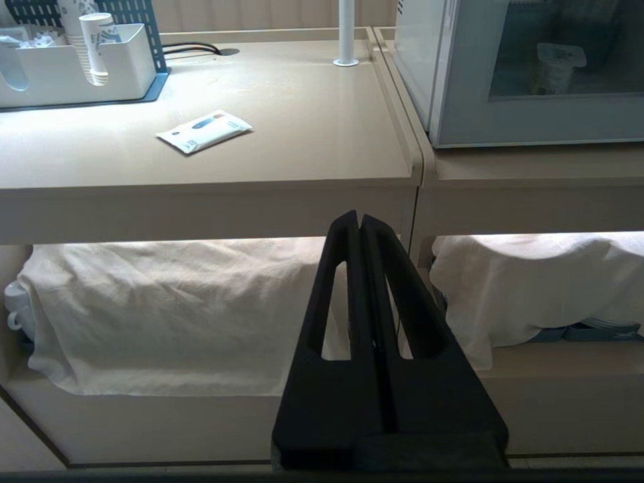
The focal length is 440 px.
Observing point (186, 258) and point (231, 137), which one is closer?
point (231, 137)

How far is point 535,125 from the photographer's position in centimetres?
61.0

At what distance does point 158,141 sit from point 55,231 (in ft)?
0.664

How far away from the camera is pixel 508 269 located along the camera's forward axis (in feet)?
2.804

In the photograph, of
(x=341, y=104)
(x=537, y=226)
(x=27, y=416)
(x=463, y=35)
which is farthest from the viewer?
(x=27, y=416)

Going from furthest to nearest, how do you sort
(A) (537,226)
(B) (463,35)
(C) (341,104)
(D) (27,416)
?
(D) (27,416), (C) (341,104), (A) (537,226), (B) (463,35)

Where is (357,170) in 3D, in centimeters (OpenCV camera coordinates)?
(4.8, -9.9, 60.5)

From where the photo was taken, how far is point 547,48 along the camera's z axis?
0.622 m

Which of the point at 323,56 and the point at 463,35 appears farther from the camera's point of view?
the point at 323,56

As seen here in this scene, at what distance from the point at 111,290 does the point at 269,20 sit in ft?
2.497

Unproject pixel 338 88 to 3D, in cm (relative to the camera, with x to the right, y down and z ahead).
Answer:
(3.1, -29.6, 85.1)

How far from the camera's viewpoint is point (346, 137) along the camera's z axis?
2.240 ft

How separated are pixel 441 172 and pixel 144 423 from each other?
34.66 inches

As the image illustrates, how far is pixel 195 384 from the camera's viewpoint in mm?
913

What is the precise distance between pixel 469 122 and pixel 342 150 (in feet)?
0.598

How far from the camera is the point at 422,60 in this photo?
0.665 metres

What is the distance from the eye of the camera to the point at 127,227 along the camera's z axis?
2.079ft

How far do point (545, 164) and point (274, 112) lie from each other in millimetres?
441

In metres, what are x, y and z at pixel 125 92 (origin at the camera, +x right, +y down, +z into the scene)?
(-0.365, -0.276, 0.808)

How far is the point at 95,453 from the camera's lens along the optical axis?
1.118m

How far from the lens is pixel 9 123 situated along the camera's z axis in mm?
757

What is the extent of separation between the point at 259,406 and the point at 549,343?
2.163 feet
